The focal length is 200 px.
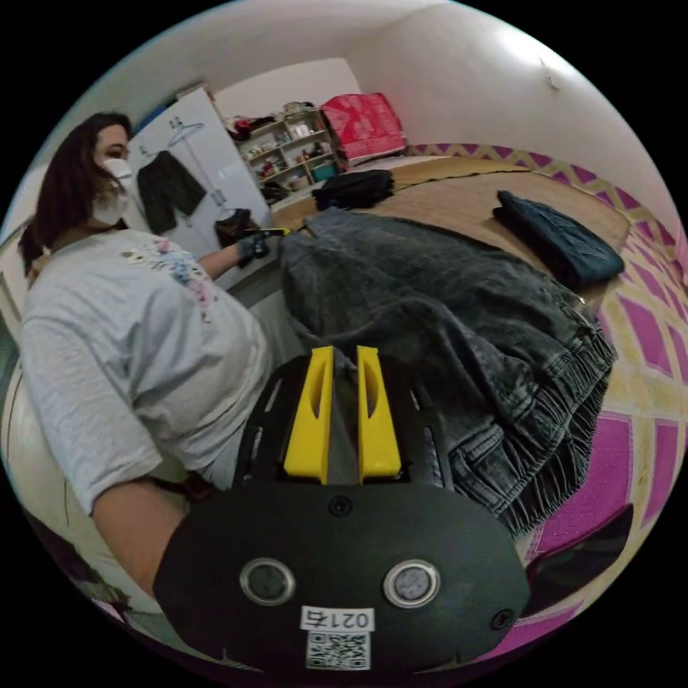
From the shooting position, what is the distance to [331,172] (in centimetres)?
251.5

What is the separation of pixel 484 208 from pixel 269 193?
2.847 metres

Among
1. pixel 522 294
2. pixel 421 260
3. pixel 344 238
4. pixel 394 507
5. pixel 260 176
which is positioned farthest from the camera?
pixel 260 176

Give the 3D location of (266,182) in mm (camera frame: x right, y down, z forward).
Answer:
(-1141, -2420, 2205)

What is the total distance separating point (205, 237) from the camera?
223.5 cm

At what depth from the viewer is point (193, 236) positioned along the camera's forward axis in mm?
2136

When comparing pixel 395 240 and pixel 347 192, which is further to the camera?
pixel 347 192

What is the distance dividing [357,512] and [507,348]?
0.951 feet

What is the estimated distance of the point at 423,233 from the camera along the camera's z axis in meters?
0.508

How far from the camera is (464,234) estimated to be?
1.471 ft

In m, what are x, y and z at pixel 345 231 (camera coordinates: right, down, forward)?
(0.000, -0.446, 0.689)

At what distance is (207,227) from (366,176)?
2557mm

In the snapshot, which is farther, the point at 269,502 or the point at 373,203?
the point at 373,203

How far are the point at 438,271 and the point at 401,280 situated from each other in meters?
0.081

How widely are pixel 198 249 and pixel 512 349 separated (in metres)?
3.470

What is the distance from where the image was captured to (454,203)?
622mm

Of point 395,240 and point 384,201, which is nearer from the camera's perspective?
point 395,240

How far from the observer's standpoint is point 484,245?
39.3 centimetres

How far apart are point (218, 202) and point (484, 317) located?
3225mm

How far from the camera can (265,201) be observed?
2.281m

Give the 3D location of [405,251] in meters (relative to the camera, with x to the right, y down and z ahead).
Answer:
(0.154, -0.256, 0.474)

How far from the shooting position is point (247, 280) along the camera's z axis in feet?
9.722

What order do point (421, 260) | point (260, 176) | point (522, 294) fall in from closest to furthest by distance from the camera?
point (522, 294), point (421, 260), point (260, 176)
